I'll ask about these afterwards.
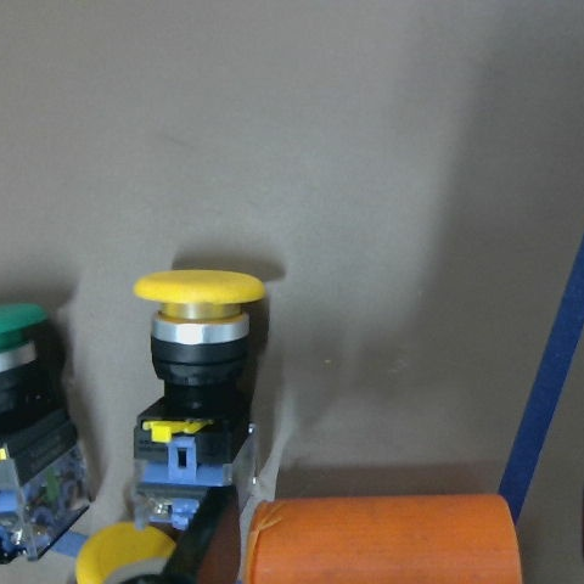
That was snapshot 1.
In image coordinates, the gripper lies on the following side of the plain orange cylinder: left.
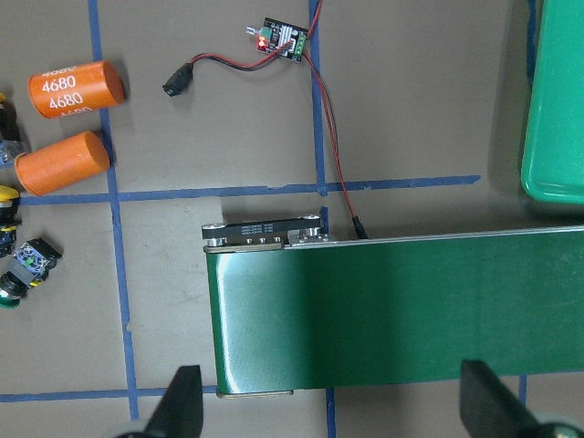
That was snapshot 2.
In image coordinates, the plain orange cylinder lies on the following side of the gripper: left.
